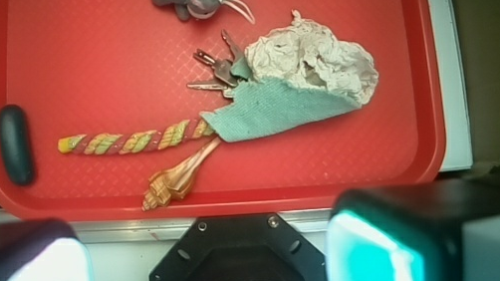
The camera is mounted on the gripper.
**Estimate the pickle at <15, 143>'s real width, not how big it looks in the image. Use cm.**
2.5

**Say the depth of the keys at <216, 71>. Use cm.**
30.0

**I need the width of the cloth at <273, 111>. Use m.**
0.048

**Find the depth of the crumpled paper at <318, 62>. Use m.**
0.288

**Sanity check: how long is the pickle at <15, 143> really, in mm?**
70

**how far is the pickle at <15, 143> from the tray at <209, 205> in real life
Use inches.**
7.0

